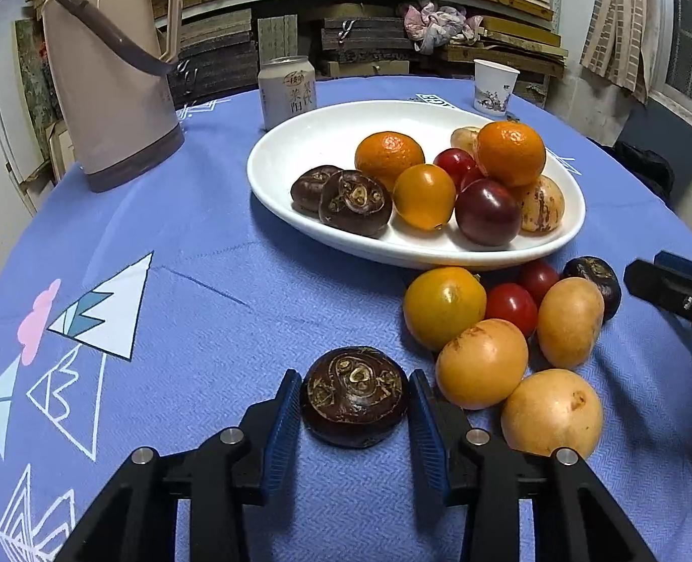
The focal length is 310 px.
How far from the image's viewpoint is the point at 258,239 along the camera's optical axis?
0.643ft

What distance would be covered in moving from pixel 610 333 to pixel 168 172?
1.386 feet

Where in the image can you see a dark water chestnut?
(355, 396)

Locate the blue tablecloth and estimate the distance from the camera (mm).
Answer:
[192,279], 178 mm

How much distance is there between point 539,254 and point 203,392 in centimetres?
17.5

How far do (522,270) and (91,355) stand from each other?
10.17 inches

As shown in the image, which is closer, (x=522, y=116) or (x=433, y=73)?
(x=522, y=116)

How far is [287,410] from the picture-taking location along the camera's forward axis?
9.4 cm

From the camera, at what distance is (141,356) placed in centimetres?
14.1

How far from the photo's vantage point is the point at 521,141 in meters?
0.143

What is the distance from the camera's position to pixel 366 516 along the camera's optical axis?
0.303 feet

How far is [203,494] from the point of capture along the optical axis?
0.052 m

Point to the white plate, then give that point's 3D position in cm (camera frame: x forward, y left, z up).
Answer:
(303, 138), at (26.2, 4.0, 13.0)

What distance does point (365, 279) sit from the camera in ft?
0.558

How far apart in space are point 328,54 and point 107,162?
3.767ft

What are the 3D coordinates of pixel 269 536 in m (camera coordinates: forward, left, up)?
(0.086, 0.031, -0.097)

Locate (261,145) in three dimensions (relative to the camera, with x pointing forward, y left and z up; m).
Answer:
(0.221, 0.067, 0.106)

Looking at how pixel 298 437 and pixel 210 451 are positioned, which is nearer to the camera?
pixel 210 451

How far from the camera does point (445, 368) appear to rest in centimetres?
10.6

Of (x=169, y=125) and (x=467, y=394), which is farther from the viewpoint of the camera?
(x=169, y=125)
